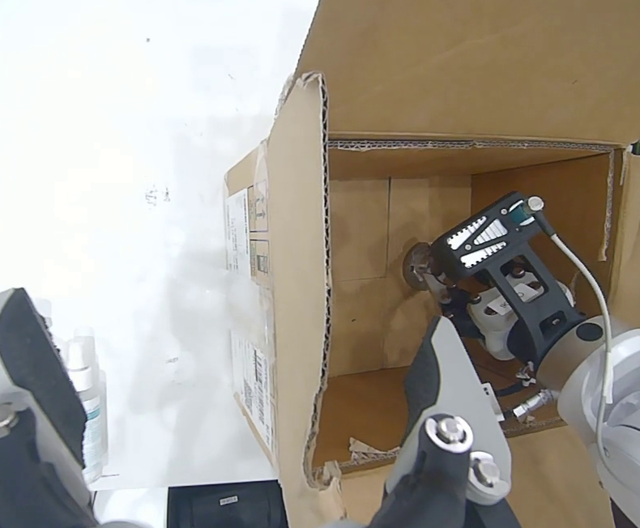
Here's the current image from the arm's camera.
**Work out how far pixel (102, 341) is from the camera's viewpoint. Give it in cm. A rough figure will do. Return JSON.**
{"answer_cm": 35}

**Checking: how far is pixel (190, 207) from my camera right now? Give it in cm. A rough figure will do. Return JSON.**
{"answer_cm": 37}

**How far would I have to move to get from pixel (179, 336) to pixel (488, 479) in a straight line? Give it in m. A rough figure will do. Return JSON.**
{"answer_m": 0.35}

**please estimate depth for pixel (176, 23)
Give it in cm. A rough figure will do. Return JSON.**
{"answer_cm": 36}

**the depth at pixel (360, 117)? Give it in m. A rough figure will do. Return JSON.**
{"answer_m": 0.26}

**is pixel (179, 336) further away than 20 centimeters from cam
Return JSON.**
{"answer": true}

